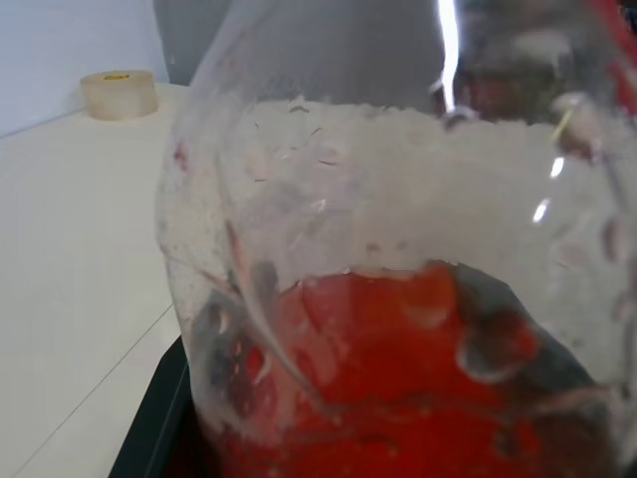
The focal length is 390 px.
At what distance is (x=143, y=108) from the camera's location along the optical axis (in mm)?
588

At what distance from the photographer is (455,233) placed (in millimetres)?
177

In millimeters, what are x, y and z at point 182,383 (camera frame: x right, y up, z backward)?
(-23, -25, -68)

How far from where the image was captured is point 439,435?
0.266ft

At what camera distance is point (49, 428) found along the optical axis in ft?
0.618

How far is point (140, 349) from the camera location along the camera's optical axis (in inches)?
8.94

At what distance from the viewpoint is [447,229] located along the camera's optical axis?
0.179 m

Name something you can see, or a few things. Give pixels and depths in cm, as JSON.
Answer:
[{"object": "drink", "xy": [398, 378], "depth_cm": 8.9}]

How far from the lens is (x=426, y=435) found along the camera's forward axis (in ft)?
0.264

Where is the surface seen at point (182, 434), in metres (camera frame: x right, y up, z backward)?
(-0.022, -0.031, -0.063)

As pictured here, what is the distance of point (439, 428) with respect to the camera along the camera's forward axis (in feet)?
0.269
